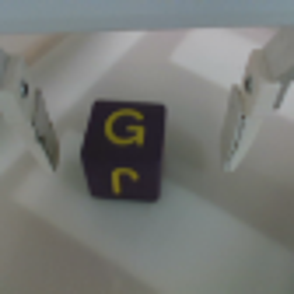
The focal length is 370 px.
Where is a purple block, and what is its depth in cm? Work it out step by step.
Location: (124, 148)
Opposite edges: (122, 103), (122, 197)
Apparent size = 197 - 103 = 94 px
Physical size ≈ 4.5 cm
Depth = focal length · physical size / apparent size = 370 · 4.5 / 94 = 17.7 cm
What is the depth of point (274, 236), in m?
0.180
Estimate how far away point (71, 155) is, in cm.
20.1
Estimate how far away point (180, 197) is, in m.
0.189
